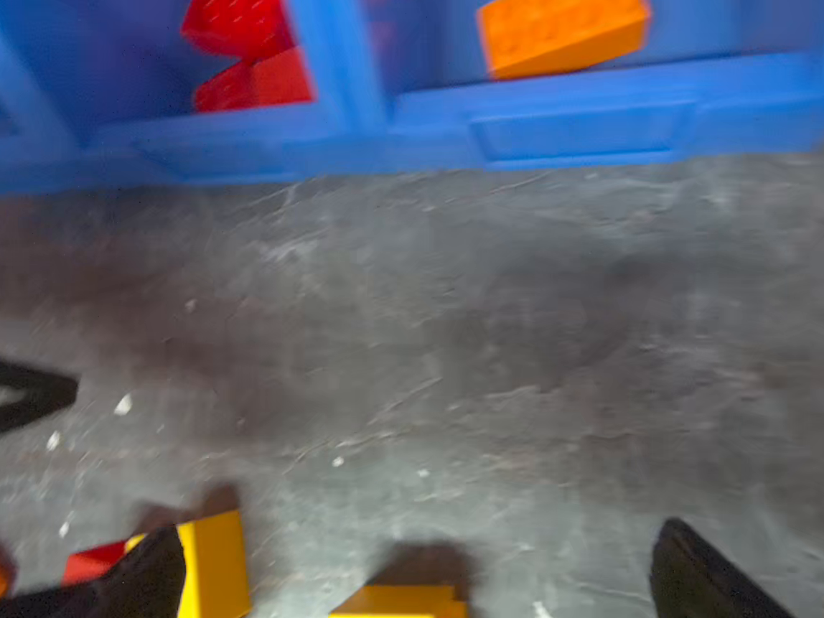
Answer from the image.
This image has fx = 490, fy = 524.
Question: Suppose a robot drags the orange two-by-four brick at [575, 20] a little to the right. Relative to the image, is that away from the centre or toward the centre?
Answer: away from the centre

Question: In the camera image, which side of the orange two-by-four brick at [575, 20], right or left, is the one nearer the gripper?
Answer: left

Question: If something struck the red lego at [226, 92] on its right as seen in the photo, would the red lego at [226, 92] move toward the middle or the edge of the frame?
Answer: the edge

